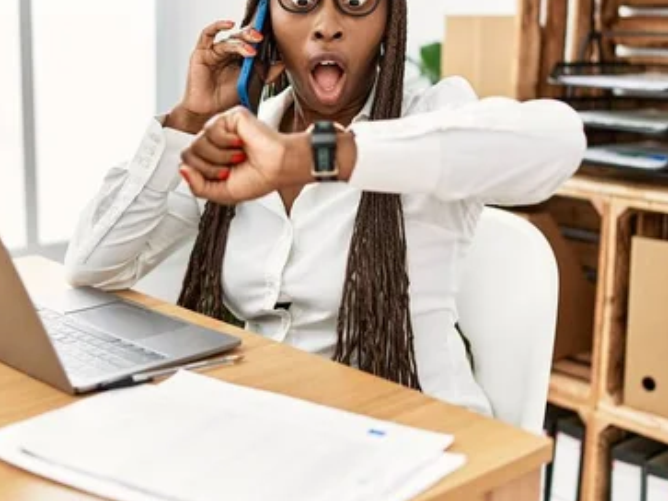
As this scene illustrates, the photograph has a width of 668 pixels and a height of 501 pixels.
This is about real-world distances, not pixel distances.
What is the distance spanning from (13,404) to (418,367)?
0.53 metres

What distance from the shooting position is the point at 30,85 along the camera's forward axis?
2831 millimetres

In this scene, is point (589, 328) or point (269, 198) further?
point (589, 328)

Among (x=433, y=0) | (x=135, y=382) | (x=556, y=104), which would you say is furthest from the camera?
(x=433, y=0)

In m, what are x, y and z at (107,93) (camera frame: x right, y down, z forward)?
(-0.67, -0.46, 3.05)

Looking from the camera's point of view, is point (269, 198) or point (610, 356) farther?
point (610, 356)

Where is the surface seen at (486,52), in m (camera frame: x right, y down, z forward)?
(0.31, -0.40, 2.12)

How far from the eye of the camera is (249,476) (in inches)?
31.0

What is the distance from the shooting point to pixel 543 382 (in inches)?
49.1

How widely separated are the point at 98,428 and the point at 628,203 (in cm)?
123

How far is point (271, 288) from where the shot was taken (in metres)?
1.34

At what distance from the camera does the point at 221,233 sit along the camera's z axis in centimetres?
140

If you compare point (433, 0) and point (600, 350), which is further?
point (433, 0)

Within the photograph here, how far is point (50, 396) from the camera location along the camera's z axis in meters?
0.98

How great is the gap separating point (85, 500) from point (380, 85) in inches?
28.9

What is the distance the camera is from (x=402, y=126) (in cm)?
108

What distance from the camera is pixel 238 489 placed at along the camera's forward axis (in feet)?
2.52

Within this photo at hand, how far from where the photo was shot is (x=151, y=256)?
1.46m

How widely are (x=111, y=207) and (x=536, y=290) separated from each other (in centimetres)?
56

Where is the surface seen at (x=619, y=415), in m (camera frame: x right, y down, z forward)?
(0.51, 0.30, 1.95)

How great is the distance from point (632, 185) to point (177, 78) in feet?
5.54

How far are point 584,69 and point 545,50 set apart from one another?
88 mm

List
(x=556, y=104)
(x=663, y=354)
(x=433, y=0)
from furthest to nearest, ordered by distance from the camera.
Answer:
(x=433, y=0) → (x=663, y=354) → (x=556, y=104)
